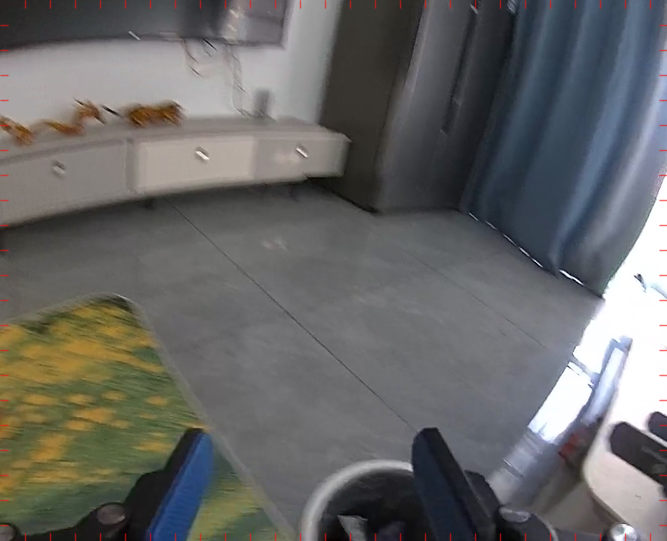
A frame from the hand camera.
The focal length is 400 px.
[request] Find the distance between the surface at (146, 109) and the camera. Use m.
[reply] 1.52 m
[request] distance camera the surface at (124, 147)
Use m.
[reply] 1.40 m
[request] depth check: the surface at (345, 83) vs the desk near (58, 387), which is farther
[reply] the surface at (345, 83)
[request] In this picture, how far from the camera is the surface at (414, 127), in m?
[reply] 2.01 m
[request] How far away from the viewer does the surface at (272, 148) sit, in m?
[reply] 1.90 m
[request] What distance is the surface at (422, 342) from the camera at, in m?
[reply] 1.26 m
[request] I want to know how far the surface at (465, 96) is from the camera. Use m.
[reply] 2.14 m
